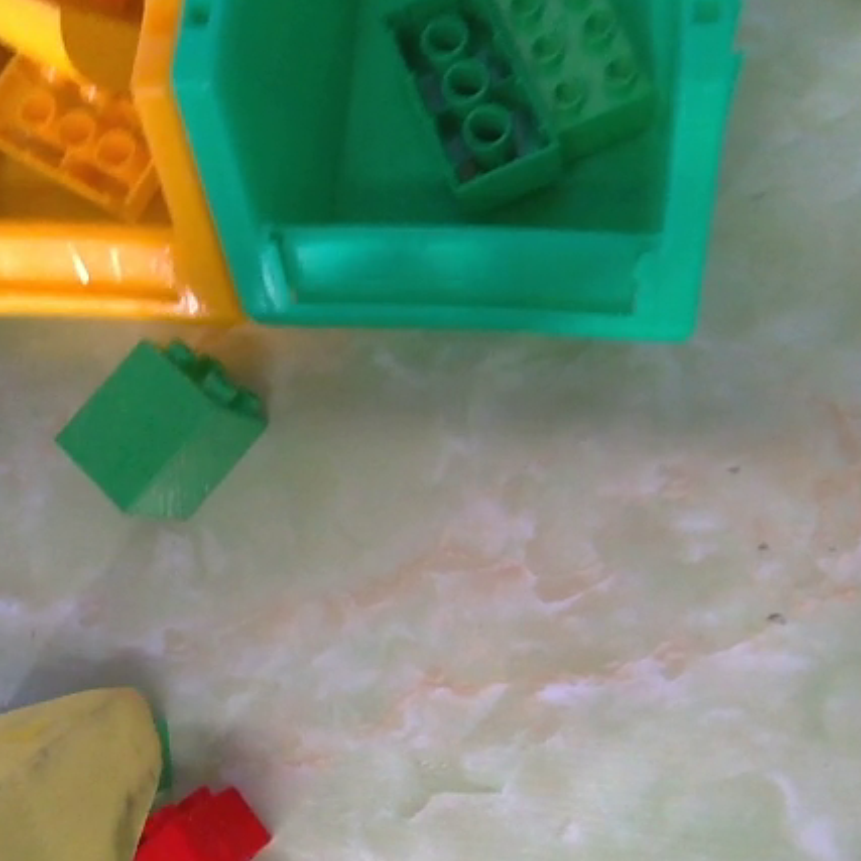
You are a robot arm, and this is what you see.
the orange bin @ (x=31, y=289) less than 0.5 m from the end effector fingertips
[a] No
[b] Yes
b

How far apart sideways are the gripper tips and the green bin @ (x=462, y=275), and in what direction?
0.019 m left.

Check the wrist cam and decide if the hand goes up or down to aim at the green bin @ (x=462, y=275).
[a] up
[b] down
a

